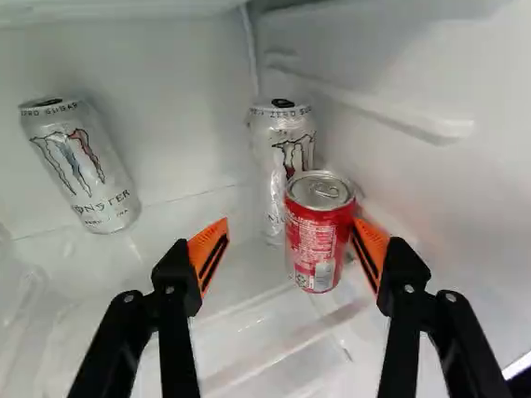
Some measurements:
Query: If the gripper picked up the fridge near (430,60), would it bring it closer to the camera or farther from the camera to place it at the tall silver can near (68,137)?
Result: Farther.
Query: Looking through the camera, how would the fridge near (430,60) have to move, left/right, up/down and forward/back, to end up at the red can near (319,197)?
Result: Left: 5.3 cm; down: 7.6 cm; forward: 4.9 cm.
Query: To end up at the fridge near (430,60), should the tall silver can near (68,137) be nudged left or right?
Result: Right.
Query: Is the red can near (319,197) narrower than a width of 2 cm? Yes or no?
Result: No.
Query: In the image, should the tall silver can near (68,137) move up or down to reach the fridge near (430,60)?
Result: Up.
